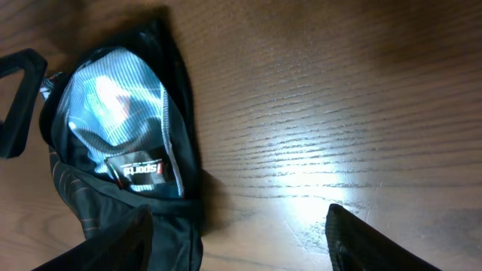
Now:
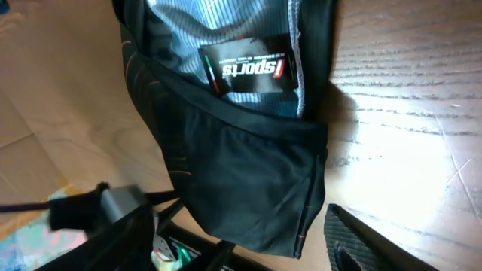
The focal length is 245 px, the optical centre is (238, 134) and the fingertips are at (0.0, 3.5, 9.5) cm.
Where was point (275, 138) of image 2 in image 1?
[165, 214]
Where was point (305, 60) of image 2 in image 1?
[178, 160]
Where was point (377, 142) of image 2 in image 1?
[244, 207]
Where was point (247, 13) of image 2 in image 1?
[137, 134]
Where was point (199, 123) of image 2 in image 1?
[112, 208]
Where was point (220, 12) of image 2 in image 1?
[118, 135]
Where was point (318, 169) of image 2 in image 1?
[194, 233]
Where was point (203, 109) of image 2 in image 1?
[115, 197]
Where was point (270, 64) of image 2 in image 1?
[153, 166]
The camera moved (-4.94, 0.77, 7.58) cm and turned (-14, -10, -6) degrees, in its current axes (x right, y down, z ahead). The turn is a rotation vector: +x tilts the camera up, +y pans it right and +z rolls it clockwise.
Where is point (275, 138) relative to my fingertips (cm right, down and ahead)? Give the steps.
In image 1: (165, 214)
Lens distortion: small
Without the rotation = (165, 214) rotated by (14, 10, 6) degrees = (208, 145)
Disparity in x = 208 - 275 = -67 px
Pixels from centre = 208 - 238 = -30 px
Depth = (focal length × move right - pixels from centre × move ahead) / disparity = (245 × (-4.94) - (-30) × 7.58) / (-67) = (-1210.3 - (-227.4)) / (-67) = -982.9 / (-67) = 14.7 cm
Right of the camera = (x - centre x) × depth / focal length = (275 - 238) × 14.7 / 245 = 2.2 cm
Down from the camera = (y - centre y) × depth / focal length = (138 - 134) × 14.7 / 245 = 0.2 cm
From the fingertips = (right, down, depth) - fingertips = (2.2, 0.2, 14.7) - (0.0, 3.5, 9.5) = (2.2, -3.3, 5.2) cm
Between the fingers? no
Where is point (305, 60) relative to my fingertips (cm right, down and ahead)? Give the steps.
In image 1: (178, 160)
Lens distortion: small
Without the rotation = (178, 160) rotated by (14, 10, 6) degrees = (223, 96)
Disparity in x = 223 - 305 = -82 px
Pixels from centre = 223 - 238 = -15 px
Depth = (focal length × move right - pixels from centre × move ahead) / disparity = (245 × (-4.94) - (-15) × 7.58) / (-82) = (-1210.3 - (-113.7)) / (-82) = -1096.6 / (-82) = 13.4 cm
Right of the camera = (x - centre x) × depth / focal length = (305 - 238) × 13.4 / 245 = 3.7 cm
Down from the camera = (y - centre y) × depth / focal length = (60 - 134) × 13.4 / 245 = -4.0 cm
From the fingertips = (right, down, depth) - fingertips = (3.7, -4.0, 13.4) - (0.0, 3.5, 9.5) = (3.7, -7.5, 3.9) cm
Between the fingers? no
